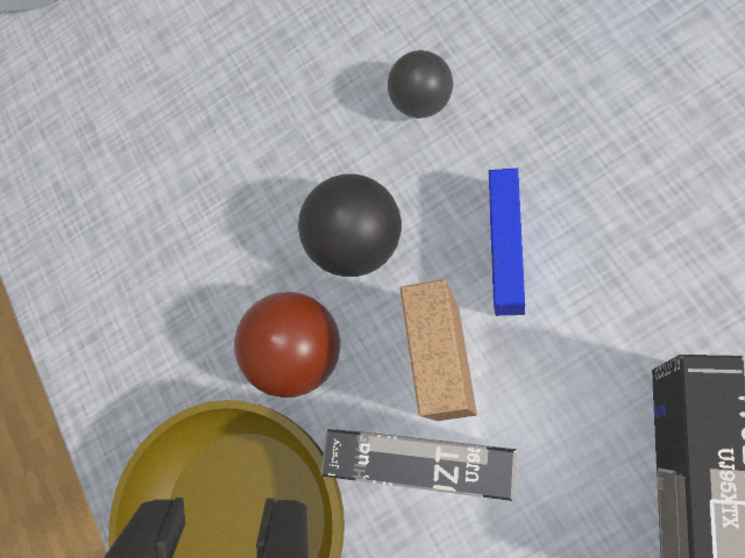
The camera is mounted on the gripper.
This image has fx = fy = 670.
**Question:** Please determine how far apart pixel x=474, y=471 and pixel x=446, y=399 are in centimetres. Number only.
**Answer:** 2.3

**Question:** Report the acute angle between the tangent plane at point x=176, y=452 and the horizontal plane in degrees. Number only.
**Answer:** 56

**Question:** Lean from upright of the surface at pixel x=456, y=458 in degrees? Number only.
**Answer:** 90

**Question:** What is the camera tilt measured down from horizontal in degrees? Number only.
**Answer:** 72

